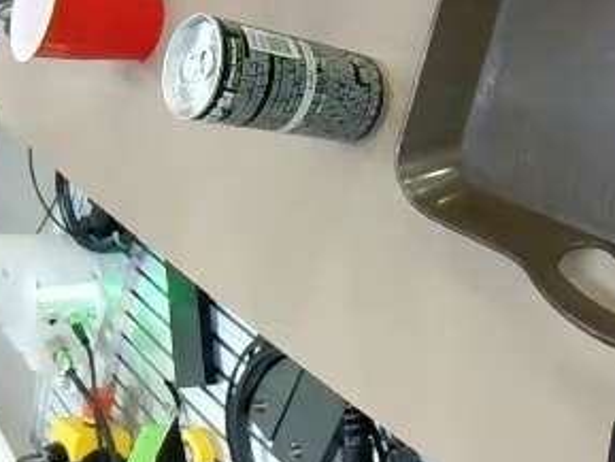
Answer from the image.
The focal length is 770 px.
Q: what depth is the point at (475, 201) at
Round it. Answer in a sentence.
A: The camera's distance to the point at (475, 201) comes out to 36 centimetres.
Q: Depth-wise, which is further back, the point at (5, 369) or the point at (609, 326)? Answer in a sentence.
A: Out of the point at (5, 369) and the point at (609, 326), the one further from the camera is the point at (5, 369).
Q: The point at (18, 382) vs the point at (186, 388): how much deeper into the scene is the first? Round it. Answer in a sentence.
A: The point at (18, 382) sits deeper in the scene than the point at (186, 388), by 235 centimetres.
Q: Camera distance of the point at (513, 135)? Round it. Answer in a sentence.
A: Seen from the camera, the point at (513, 135) lies at a depth of 36 centimetres.
Q: Determine the distance from the point at (475, 201) to the point at (5, 369). Round it. Answer in a sentence.
A: The segment joining the point at (475, 201) and the point at (5, 369) has a length of 337 centimetres.
Q: If I drew a straight line from the point at (513, 135) to the point at (186, 388), how long would it be? Round it. Answer in a sentence.
A: The distance of the point at (513, 135) from the point at (186, 388) is about 57 centimetres.
Q: From where this photo was taken, how far away is the point at (430, 96)? Round it. Answer in a sentence.
A: In camera coordinates, the point at (430, 96) has a depth of 37 centimetres.
